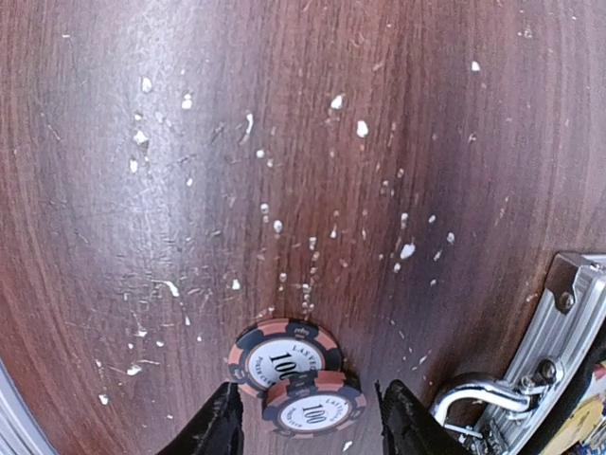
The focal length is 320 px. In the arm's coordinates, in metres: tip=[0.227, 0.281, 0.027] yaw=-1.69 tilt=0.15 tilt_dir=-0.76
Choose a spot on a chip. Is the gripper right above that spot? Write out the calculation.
Chip: pixel (275, 350)
Spot straight below the gripper: (311, 382)
Offset right in the image ≈ -0.011 m
Offset up in the image ≈ 0.009 m
Image right, in the arm's axes = (cos(yaw), sin(yaw)) = (cos(-1.69), sin(-1.69)) = (-0.119, -0.993)
Image up, in the arm's axes = (-sin(yaw), cos(yaw)) = (0.993, -0.119)
Move = offset right × image right + offset up × image up = -0.011 × (-0.119, -0.993) + 0.009 × (0.993, -0.119) = (0.010, 0.010) m
New position = tip + move = (0.227, 0.281) + (0.010, 0.010) = (0.237, 0.291) m
Length of the move = √(0.010² + 0.010²) = 0.014 m
Lined up (within 0.02 m)? 0.014 < 0.02, so yes
